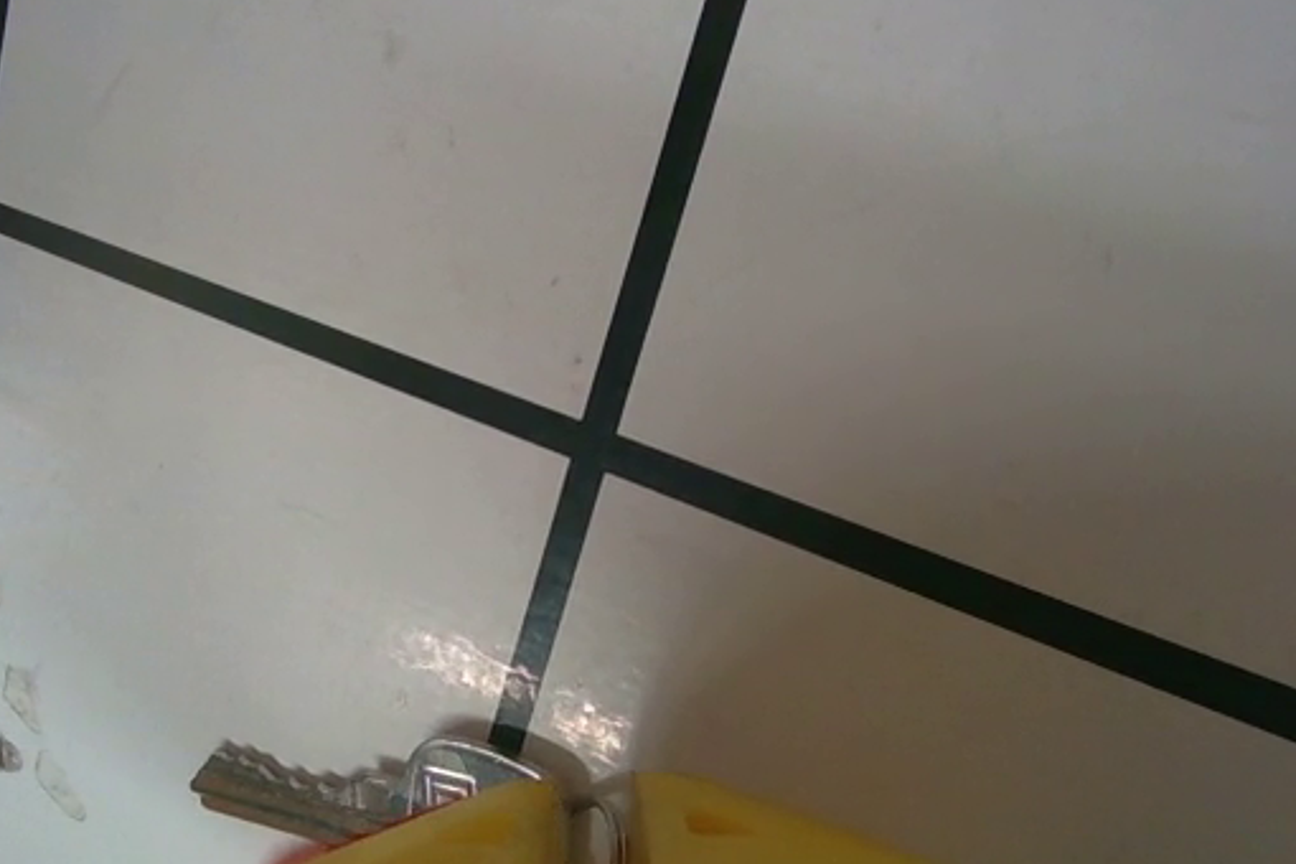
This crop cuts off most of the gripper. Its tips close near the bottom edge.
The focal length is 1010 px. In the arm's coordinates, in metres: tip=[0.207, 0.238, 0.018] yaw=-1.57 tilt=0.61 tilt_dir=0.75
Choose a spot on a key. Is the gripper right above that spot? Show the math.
Key: at (308, 791)
Going straight down, the gripper lands at: (634, 795)
Gap right in the image ≈ -0.042 m
Gap up in the image ≈ -0.006 m
Image right, in the arm's axes = (cos(yaw), sin(yaw)) = (cos(-1.57), sin(-1.57)) = (0.001, -1.000)
Image up, in the arm's axes = (-sin(yaw), cos(yaw)) = (1.000, 0.001)
Move = gap right × image right + gap up × image up = -0.042 × (0.001, -1.000) + (-0.006) × (1.000, 0.001) = (-0.006, 0.042) m
Goal = tip + move = (0.207, 0.238) + (-0.006, 0.042) = (0.201, 0.280) m
Distance to move = √((-0.006)² + 0.042²) = 0.042 m
Lined up (within 0.02 m)? 0.042 ≥ 0.02, so no
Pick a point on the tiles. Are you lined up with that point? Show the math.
Tiles: at (273, 219)
Going straight down, the gripper lands at: (634, 795)
Gap right in the image ≈ -0.043 m
Gap up in the image ≈ 0.062 m
Image right, in the arm's axes = (cos(yaw), sin(yaw)) = (cos(-1.57), sin(-1.57)) = (0.001, -1.000)
Image up, in the arm's axes = (-sin(yaw), cos(yaw)) = (1.000, 0.001)
Move = gap right × image right + gap up × image up = -0.043 × (0.001, -1.000) + 0.062 × (1.000, 0.001) = (0.062, 0.043) m
Goal = tip + move = (0.207, 0.238) + (0.062, 0.043) = (0.269, 0.281) m
Distance to move = √(0.062² + 0.043²) = 0.075 m
Lined up (within 0.02 m)? 0.075 ≥ 0.02, so no
